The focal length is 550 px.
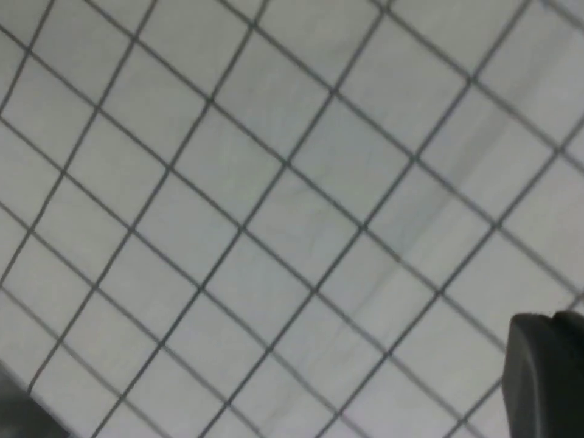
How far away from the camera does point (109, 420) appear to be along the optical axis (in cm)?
32.1

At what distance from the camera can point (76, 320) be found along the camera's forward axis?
0.32 meters

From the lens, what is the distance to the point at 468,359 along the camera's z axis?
259mm

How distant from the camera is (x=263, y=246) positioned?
28.0 cm

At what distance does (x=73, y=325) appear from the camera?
1.037 ft

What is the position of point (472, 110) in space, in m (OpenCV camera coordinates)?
(0.079, -0.048, 0.240)

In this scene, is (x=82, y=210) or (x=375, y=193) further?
(x=82, y=210)

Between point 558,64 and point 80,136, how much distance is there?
0.768ft

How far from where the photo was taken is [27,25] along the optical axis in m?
0.29

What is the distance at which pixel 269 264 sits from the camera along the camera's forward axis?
0.28 metres

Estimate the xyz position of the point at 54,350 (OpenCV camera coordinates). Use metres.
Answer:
(-0.136, 0.075, 0.323)

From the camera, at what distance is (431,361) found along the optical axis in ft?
0.86

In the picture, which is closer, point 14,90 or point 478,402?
point 478,402

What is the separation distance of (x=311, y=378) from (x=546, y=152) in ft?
0.51

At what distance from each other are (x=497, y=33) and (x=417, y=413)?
0.18 metres

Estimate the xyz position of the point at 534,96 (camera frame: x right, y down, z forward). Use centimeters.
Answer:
(10.3, -5.2, 23.3)

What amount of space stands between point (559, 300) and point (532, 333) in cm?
15.9

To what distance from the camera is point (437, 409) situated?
26.7 cm

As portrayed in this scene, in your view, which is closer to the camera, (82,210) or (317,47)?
(317,47)

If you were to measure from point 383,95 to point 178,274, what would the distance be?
0.14 m

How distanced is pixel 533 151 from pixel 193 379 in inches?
8.15
